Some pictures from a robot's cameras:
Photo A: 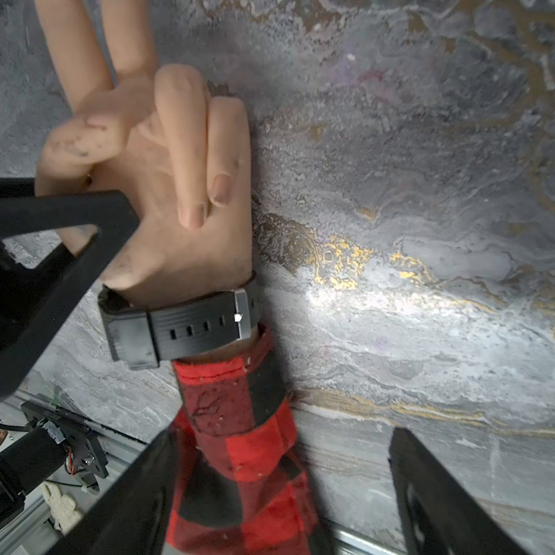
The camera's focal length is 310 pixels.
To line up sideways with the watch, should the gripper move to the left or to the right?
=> left
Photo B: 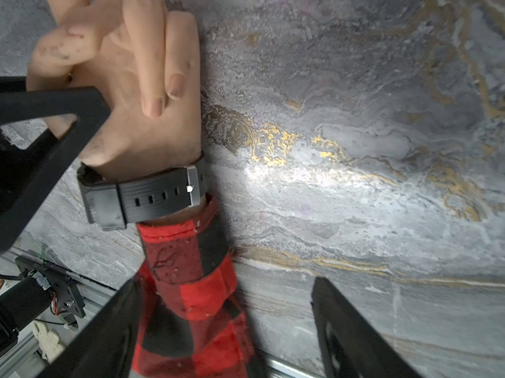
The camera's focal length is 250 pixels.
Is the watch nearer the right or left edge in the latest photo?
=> left
